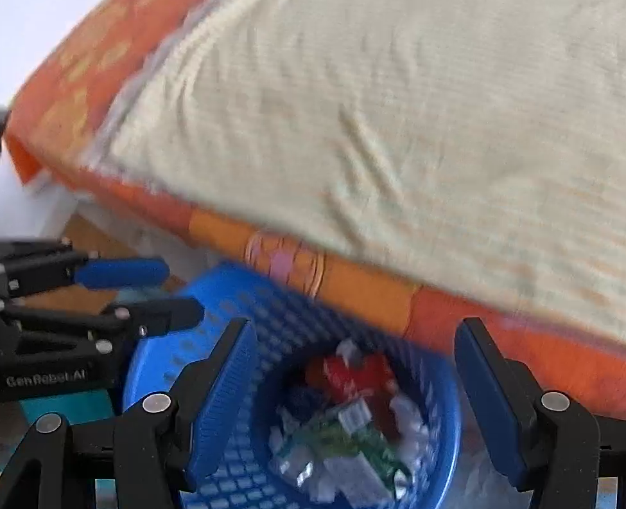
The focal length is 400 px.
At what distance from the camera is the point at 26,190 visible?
0.72 metres

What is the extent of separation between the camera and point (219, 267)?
0.30m

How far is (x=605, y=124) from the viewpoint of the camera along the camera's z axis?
19.1 centimetres

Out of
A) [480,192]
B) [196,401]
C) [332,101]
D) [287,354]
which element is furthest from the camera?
[287,354]

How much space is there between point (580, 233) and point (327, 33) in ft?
0.82

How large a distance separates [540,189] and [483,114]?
0.208 ft

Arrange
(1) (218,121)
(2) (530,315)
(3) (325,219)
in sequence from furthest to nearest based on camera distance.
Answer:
(1) (218,121) > (3) (325,219) > (2) (530,315)

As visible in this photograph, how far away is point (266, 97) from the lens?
0.930 ft

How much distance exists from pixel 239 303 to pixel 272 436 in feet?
0.66

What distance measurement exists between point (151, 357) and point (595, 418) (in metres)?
0.31

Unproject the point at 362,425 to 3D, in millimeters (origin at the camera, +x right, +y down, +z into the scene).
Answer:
(43, 161, 345)

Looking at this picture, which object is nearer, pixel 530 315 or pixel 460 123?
pixel 530 315

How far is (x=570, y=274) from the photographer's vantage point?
0.564 ft

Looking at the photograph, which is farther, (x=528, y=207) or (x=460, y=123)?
(x=460, y=123)

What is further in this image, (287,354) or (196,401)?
(287,354)

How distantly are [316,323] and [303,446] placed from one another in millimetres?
136

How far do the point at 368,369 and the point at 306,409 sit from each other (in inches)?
3.49

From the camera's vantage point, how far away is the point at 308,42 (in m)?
0.30

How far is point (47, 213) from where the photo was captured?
2.594 feet

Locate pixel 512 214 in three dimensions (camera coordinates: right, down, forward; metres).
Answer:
(0.107, -0.021, 0.193)

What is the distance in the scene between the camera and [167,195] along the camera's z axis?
0.28m

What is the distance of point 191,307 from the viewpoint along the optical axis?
196 mm

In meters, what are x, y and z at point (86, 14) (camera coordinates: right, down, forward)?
(-0.541, -0.526, 0.674)
